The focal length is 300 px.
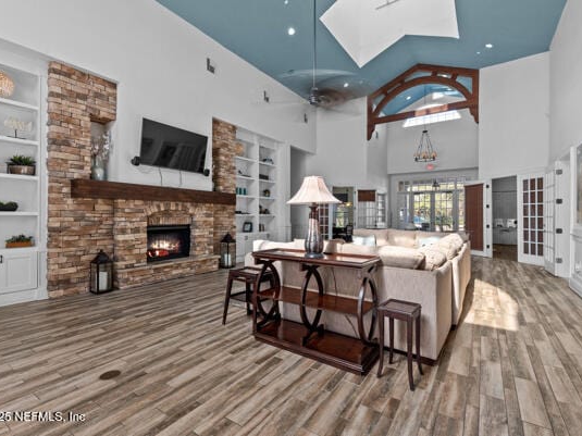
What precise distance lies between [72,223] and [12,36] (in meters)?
2.31

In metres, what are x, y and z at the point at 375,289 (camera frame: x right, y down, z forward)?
(0.67, 0.57, 2.34)

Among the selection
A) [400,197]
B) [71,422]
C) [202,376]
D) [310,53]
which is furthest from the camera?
[400,197]

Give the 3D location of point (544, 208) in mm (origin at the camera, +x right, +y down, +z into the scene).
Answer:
(5181, -199, 6020)

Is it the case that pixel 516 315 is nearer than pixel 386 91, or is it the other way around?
pixel 516 315

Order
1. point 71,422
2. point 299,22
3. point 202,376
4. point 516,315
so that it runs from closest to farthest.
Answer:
point 71,422, point 202,376, point 516,315, point 299,22

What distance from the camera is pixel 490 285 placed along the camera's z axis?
4.71 meters

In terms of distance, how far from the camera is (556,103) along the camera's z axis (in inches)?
224

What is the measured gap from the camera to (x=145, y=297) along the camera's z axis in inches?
159

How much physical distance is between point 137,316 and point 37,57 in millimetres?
3563

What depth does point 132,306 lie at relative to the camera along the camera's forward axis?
3653mm

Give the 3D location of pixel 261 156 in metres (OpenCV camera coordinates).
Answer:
(-0.81, -1.71, 8.28)

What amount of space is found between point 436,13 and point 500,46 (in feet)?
6.08

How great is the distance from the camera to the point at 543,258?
630 centimetres

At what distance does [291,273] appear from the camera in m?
3.08

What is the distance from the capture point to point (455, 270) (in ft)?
9.57

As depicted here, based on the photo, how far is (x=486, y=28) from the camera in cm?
607

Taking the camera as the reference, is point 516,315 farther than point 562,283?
No

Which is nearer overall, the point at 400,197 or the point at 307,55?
the point at 307,55

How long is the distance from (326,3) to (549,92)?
16.7ft

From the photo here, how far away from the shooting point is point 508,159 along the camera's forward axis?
712cm

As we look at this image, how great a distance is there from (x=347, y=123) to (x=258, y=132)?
3692mm

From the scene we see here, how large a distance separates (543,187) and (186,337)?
7460 millimetres
